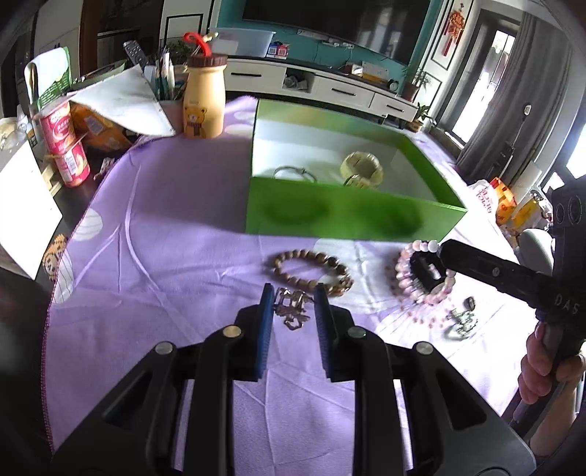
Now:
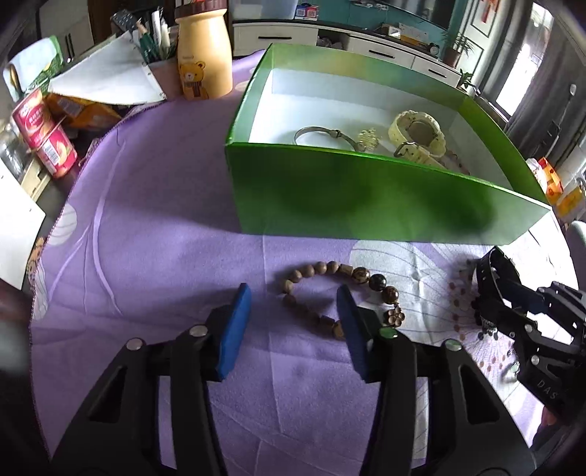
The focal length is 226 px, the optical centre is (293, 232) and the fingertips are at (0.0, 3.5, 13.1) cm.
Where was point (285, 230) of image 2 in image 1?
[272, 231]
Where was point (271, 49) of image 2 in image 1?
[258, 105]
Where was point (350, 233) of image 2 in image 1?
[314, 234]
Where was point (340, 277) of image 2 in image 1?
[308, 259]
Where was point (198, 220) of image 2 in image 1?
[214, 225]
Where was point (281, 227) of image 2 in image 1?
[270, 229]
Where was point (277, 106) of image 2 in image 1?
[259, 148]
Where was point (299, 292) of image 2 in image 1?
[284, 267]
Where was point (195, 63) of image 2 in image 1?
[199, 108]
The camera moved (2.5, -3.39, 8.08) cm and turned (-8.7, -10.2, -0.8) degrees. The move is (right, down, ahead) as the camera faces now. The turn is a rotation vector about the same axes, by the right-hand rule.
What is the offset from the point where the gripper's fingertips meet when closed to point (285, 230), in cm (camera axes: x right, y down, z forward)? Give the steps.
Same point in image 1: (272, 231)
Lens distortion: small
With the camera's turn undone = (272, 231) rotated by (8.7, 10.2, 0.8) degrees = (313, 196)
Disparity in y = 196 - 230 = -34 px
Pixels from centre = 196 - 232 = -36 px
Depth = (focal length * move down - pixels from centre * move ahead) / disparity = (226 * (-3.39) - (-36) * 8.08) / (-34) = (-766.14 - (-290.88)) / (-34) = -475.26 / (-34) = 14.0 cm
Right of the camera = (x - centre x) * depth / focal length = (285 - 293) * 14.0 / 226 = -0.5 cm
Down from the camera = (y - centre y) * depth / focal length = (230 - 232) * 14.0 / 226 = -0.1 cm
Offset = (right, down, depth) - fingertips = (-0.5, -0.1, 14.0) - (0.0, 3.5, 13.1) = (-0.5, -3.6, 0.9) cm
If I closed now, would that point be between the fingertips? no
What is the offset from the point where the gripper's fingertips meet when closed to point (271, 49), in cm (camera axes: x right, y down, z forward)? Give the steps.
Same point in image 1: (258, 105)
Lens distortion: significant, but it mostly cancels in the depth
With the camera's turn undone = (258, 105) rotated by (8.7, 10.2, 0.8) degrees = (299, 57)
Disparity in x = 299 - 271 = 28 px
Pixels from centre = 299 - 293 = 6 px
Depth = (focal length * move right - pixels from centre * move ahead) / disparity = (226 * 2.5 - 6 * 8.08) / 28 = (565 - 48.48) / 28 = 516.52 / 28 = 18.4 cm
Right of the camera ~ -2.4 cm
Down from the camera ~ -19.8 cm
Offset = (right, down, depth) - fingertips = (-2.4, -19.8, 18.4) - (0.0, 3.5, 13.1) = (-2.4, -23.3, 5.3) cm
If I closed now, would that point be between the fingertips? no
